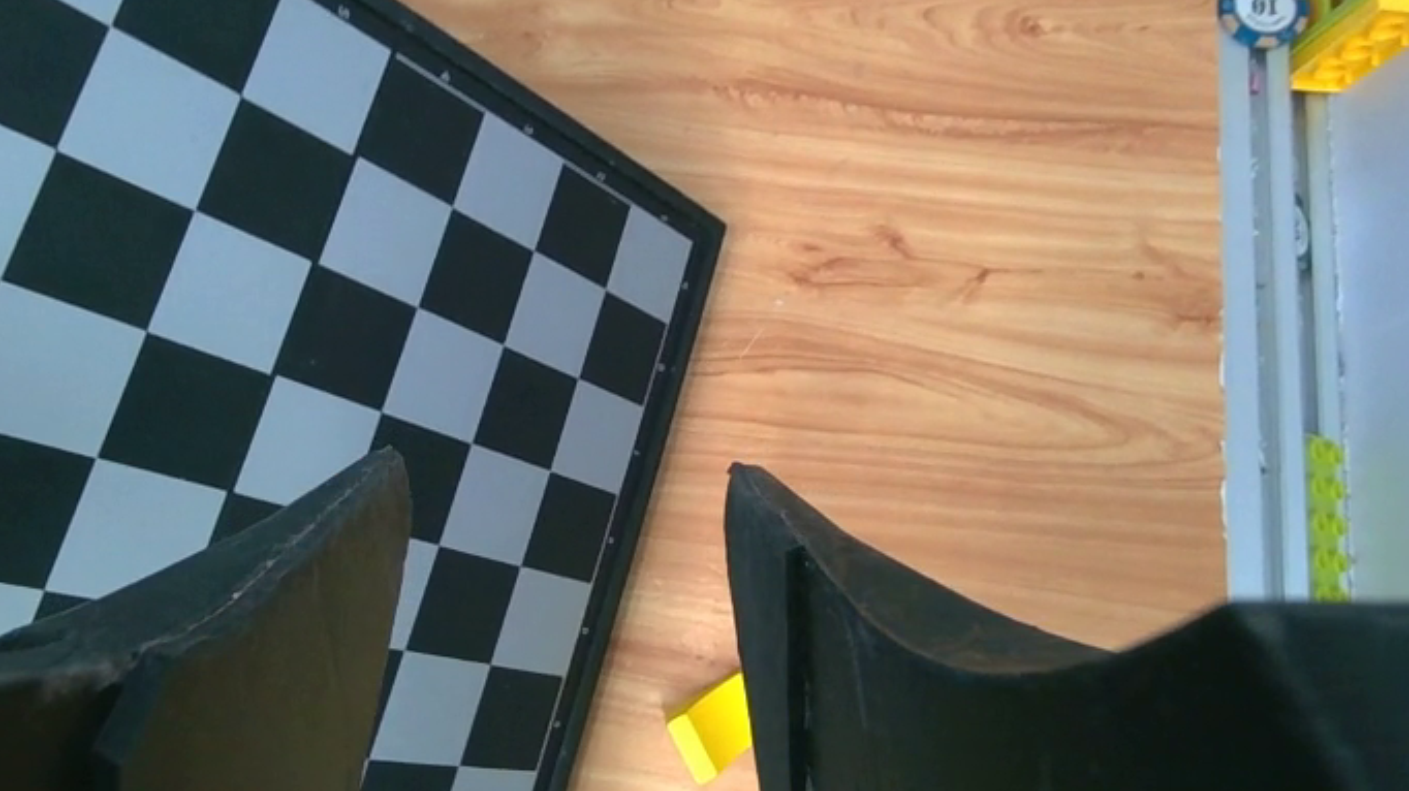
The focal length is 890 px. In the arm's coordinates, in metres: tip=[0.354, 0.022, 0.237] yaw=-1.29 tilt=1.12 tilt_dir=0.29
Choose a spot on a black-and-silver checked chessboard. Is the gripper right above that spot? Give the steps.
Black-and-silver checked chessboard: at (178, 240)
Going straight down, the gripper lands at: (597, 538)
Error right in the image ≈ -0.111 m
Error up in the image ≈ 0.074 m
Image right, in the arm's axes = (cos(yaw), sin(yaw)) = (cos(-1.29), sin(-1.29)) = (0.277, -0.961)
Image up, in the arm's axes = (-sin(yaw), cos(yaw)) = (0.961, 0.277)
Move = error right · image right + error up · image up = -0.111 · (0.277, -0.961) + 0.074 · (0.961, 0.277) = (0.040, 0.127) m
Goal = tip + move = (0.354, 0.022) + (0.040, 0.127) = (0.394, 0.149) m
Length of the move = √(0.040² + 0.127²) = 0.133 m
Lined up (within 0.02 m)? 0.133 ≥ 0.02, so no
